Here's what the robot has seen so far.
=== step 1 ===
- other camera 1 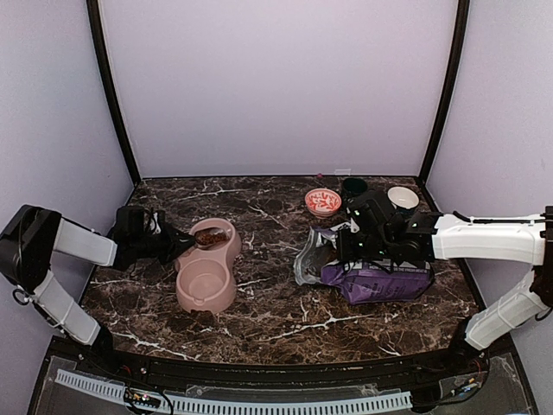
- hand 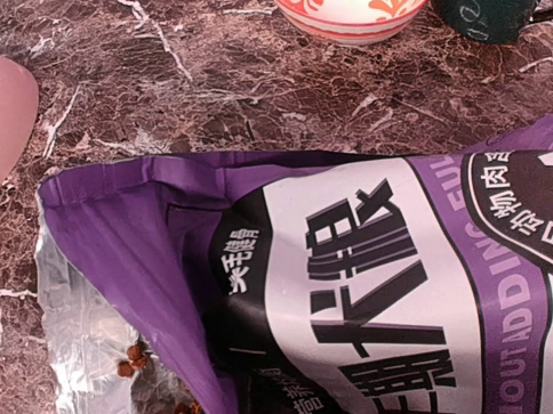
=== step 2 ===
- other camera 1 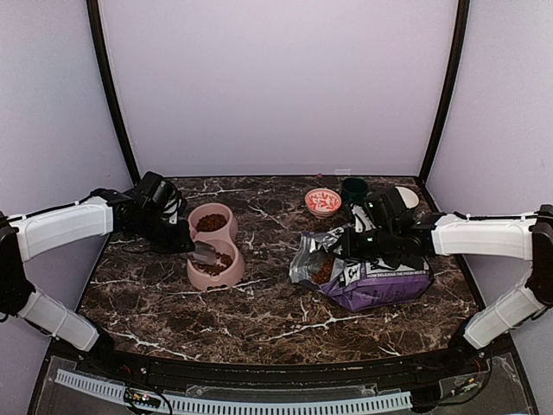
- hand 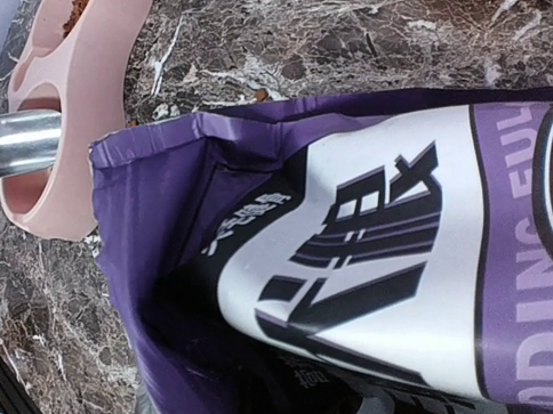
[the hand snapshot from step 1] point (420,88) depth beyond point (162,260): 161 mm
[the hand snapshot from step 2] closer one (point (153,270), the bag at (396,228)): The bag at (396,228)
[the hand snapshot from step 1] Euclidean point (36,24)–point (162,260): 397 mm
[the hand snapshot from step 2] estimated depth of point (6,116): 278 mm
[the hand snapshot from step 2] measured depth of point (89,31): 275 mm
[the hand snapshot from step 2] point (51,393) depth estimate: 316 mm
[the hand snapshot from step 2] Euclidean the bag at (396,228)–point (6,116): 340 mm
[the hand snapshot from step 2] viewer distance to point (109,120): 288 mm
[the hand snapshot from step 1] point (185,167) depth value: 123 mm
